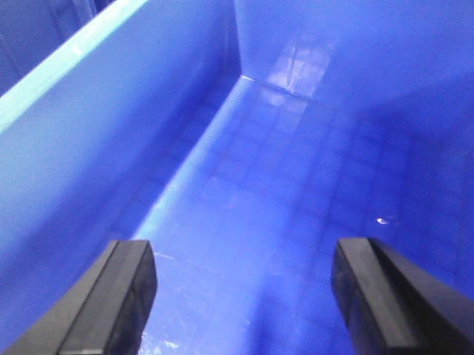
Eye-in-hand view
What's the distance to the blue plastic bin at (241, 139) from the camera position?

About 43 centimeters from the camera.

